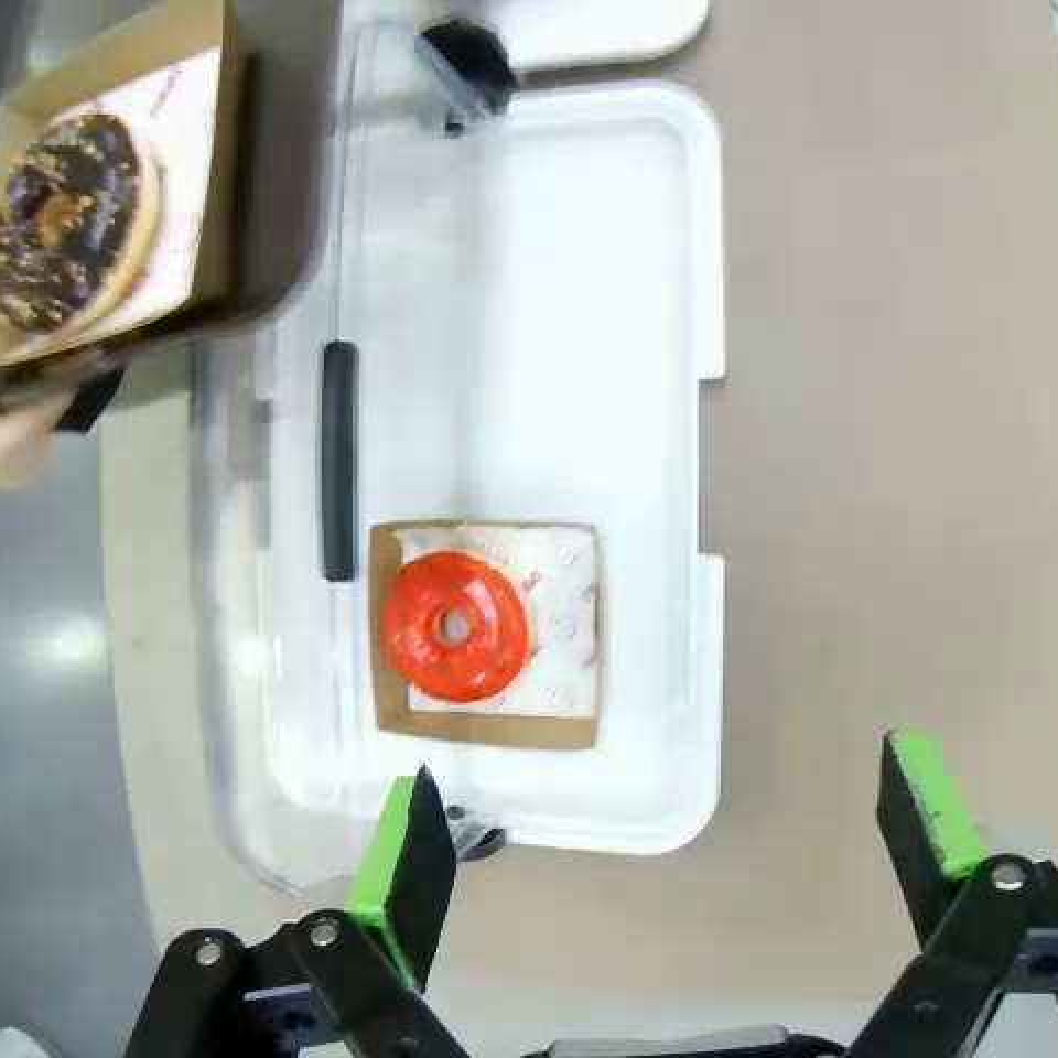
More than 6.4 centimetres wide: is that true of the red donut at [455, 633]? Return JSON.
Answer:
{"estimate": true}
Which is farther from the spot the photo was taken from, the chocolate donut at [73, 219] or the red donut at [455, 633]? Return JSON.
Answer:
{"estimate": "red donut"}
